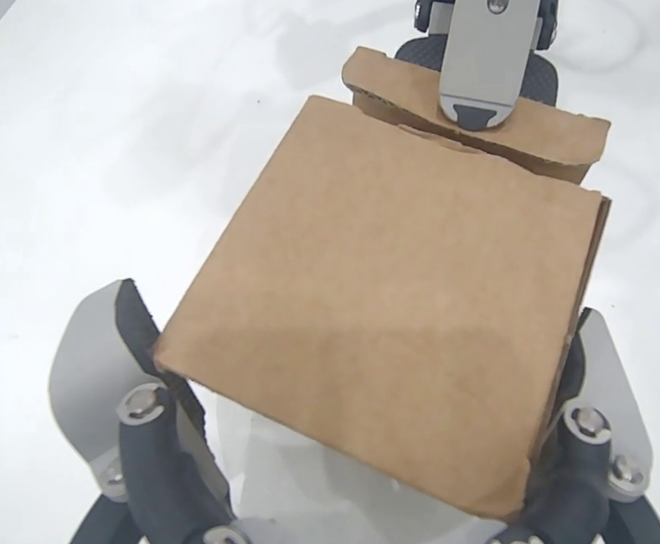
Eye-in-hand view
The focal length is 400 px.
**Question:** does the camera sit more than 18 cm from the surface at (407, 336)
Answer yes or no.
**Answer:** No.

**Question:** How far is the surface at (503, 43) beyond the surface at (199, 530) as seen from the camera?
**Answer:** 3.3 cm.

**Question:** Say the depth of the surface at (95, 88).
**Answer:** 24.5 cm.

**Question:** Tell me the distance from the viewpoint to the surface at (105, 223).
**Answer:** 20.6 cm.

